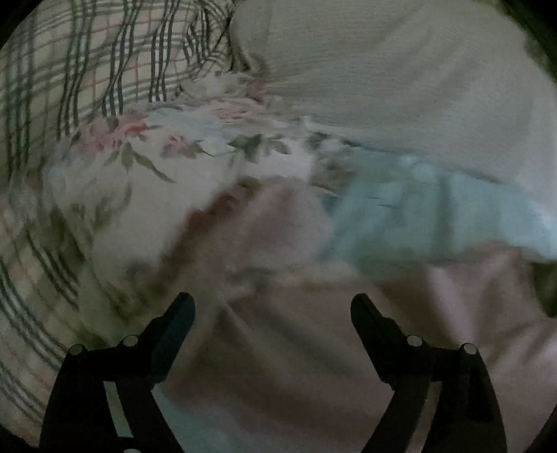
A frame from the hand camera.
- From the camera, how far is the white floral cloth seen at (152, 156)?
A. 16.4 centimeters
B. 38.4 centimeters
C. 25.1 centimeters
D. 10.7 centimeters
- A
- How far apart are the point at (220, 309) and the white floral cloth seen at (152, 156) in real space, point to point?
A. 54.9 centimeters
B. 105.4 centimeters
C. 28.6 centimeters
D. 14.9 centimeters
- D
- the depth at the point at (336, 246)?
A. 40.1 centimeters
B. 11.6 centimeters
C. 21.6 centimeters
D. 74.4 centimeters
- C
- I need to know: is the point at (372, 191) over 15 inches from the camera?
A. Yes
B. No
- B
